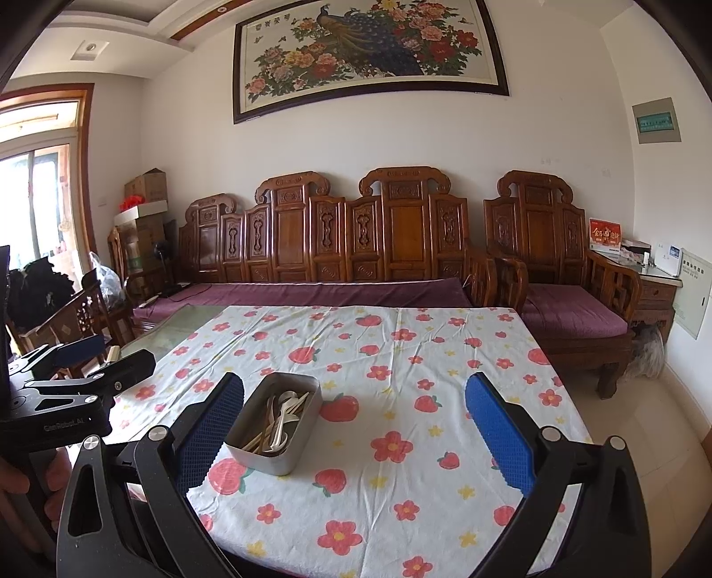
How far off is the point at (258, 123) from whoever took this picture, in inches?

58.8

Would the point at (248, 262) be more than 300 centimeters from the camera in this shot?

No

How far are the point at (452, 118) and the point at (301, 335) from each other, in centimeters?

143.3

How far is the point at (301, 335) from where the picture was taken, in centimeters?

79.5

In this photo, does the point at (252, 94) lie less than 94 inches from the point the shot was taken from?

Yes

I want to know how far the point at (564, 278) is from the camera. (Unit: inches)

49.5

